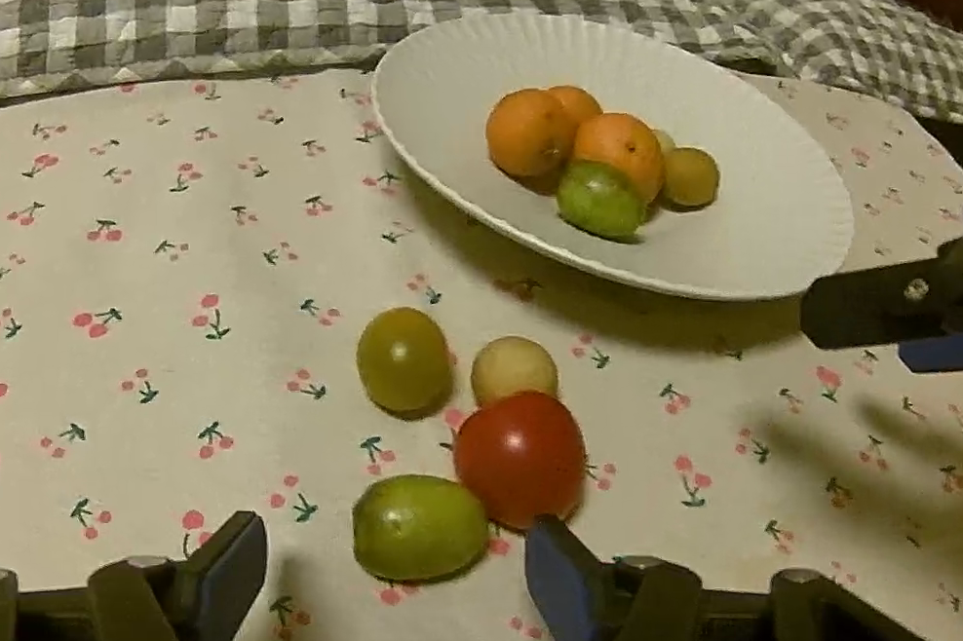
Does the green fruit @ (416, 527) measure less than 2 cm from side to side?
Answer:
no
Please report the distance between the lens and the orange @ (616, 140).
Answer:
approximately 27.5 cm
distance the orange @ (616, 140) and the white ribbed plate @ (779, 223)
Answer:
approximately 8.1 cm
